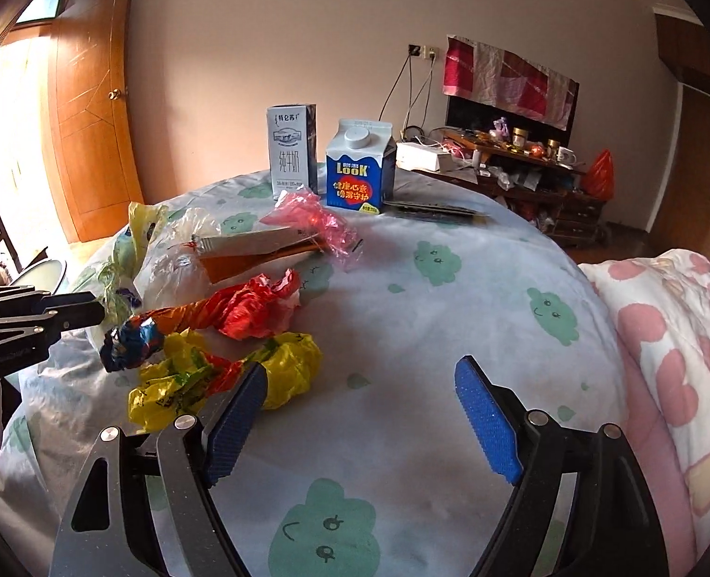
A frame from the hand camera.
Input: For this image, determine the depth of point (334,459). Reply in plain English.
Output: The camera is separated from point (334,459) by 12 cm.
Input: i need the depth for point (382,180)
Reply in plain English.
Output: The estimated depth of point (382,180) from the camera is 33 cm.
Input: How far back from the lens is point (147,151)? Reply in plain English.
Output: Point (147,151) is at a depth of 137 cm.
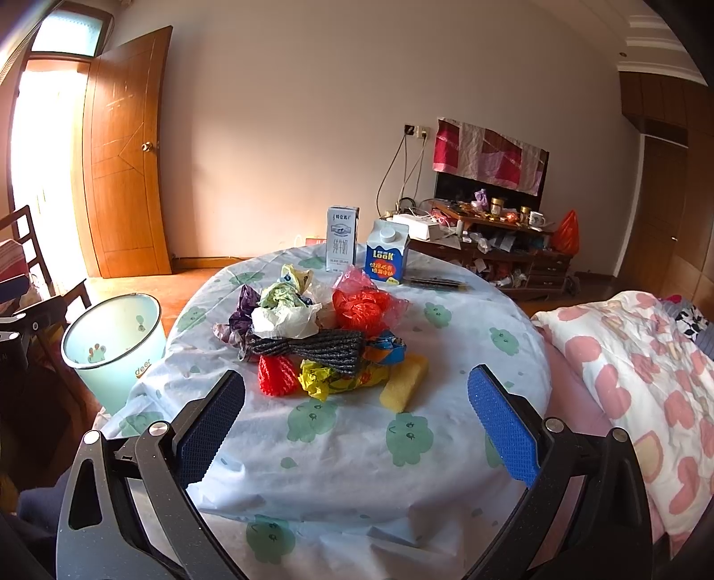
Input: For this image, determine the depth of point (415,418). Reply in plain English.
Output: The camera is separated from point (415,418) by 25 cm.
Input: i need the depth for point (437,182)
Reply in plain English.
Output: The estimated depth of point (437,182) from the camera is 163 cm.
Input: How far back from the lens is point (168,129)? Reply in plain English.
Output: Point (168,129) is at a depth of 135 cm.
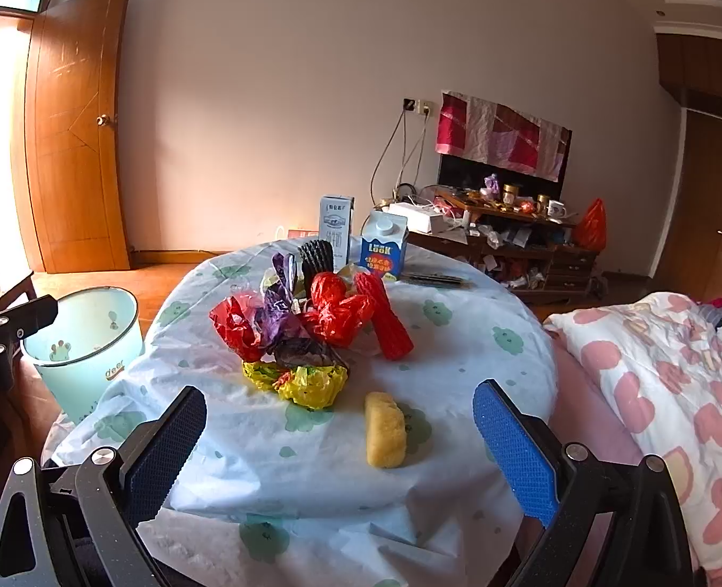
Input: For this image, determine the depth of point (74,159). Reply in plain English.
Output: The camera is separated from point (74,159) by 130 cm.
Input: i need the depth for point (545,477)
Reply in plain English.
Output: The estimated depth of point (545,477) from the camera is 6 cm.
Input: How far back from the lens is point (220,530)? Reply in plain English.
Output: Point (220,530) is at a depth of 20 cm.
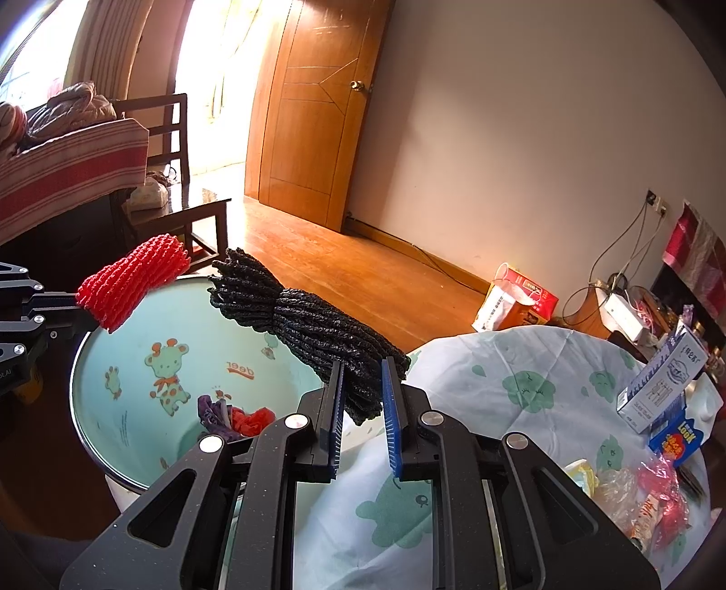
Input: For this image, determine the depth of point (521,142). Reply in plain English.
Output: The camera is separated from point (521,142) by 113 cm.
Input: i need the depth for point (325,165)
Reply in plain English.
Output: The estimated depth of point (325,165) from the camera is 165 cm.
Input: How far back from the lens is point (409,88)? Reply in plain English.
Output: Point (409,88) is at a depth of 128 cm.
